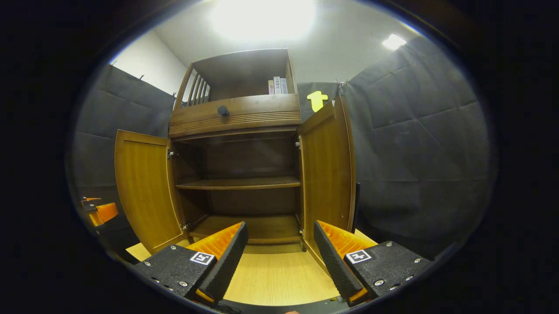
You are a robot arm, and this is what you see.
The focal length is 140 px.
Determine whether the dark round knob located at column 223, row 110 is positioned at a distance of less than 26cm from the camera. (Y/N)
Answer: N
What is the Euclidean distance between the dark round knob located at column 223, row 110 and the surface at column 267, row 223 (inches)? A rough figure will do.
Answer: Roughly 25in
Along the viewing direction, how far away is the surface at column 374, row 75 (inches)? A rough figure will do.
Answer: Roughly 26in
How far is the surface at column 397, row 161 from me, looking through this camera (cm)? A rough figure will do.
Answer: Roughly 58cm
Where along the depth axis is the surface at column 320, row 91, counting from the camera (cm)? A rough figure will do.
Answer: Roughly 117cm
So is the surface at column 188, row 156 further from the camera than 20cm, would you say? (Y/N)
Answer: Y
